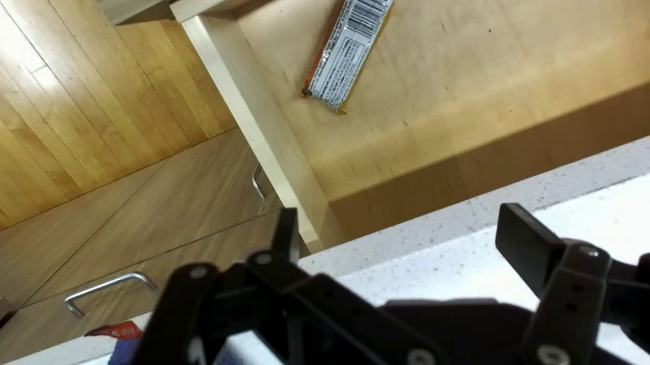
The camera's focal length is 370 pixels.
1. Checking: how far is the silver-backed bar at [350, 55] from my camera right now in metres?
0.309
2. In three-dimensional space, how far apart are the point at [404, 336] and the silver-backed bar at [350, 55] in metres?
0.271
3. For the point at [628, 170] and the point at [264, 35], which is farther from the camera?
point at [264, 35]
